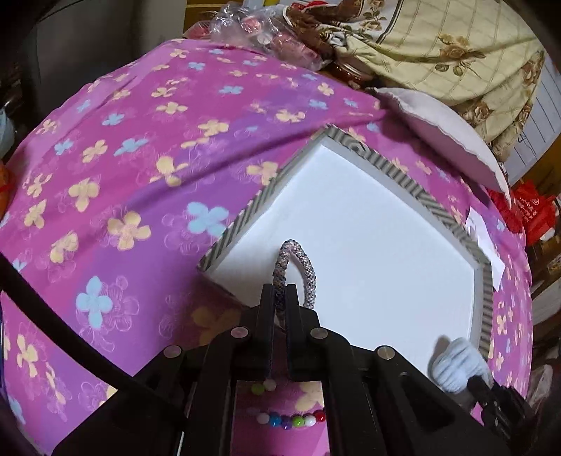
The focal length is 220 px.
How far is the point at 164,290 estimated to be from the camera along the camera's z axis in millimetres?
143

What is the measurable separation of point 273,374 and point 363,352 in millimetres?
97

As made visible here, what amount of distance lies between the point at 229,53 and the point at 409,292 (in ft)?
2.025

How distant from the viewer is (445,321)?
191 millimetres

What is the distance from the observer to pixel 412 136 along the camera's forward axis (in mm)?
390

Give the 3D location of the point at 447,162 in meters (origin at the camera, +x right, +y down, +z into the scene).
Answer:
(0.416, -0.183, 0.397)

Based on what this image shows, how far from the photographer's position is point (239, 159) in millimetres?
214

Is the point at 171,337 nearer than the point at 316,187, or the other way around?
the point at 171,337

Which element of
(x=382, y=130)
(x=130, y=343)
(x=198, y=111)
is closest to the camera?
(x=130, y=343)

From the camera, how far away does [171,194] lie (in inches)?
6.96

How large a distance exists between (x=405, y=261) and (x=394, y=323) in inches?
2.94

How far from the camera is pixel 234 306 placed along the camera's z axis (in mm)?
153

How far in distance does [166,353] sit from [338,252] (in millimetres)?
167

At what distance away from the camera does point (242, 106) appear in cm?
27.8

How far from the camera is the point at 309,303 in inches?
6.28

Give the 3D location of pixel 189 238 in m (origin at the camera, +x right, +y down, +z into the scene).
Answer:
(-0.076, 0.003, 0.167)

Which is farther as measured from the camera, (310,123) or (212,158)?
(310,123)

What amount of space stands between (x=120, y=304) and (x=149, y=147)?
0.557 ft

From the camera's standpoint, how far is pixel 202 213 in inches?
7.11

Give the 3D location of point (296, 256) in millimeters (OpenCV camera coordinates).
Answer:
(13, 17, 177)

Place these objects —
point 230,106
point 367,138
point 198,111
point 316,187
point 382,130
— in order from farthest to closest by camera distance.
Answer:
point 382,130
point 367,138
point 230,106
point 198,111
point 316,187

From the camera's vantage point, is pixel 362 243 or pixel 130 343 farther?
pixel 362 243

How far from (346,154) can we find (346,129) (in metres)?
0.096
